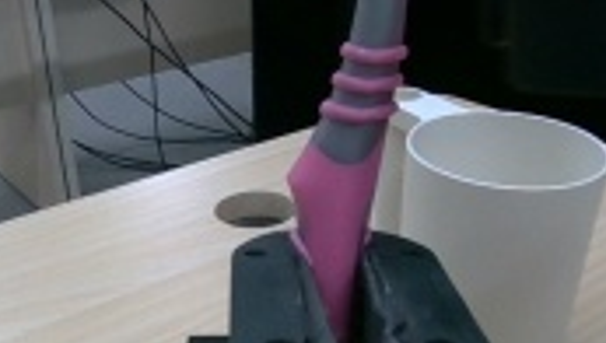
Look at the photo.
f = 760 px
the spot at <246, 5> depth (from camera) = 1.8m
the spot at <534, 50> vs the spot at <148, 138> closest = the spot at <534, 50>
camera range to the spot at <103, 22> = 1.6m
the spot at <380, 71> camera distance = 0.1m
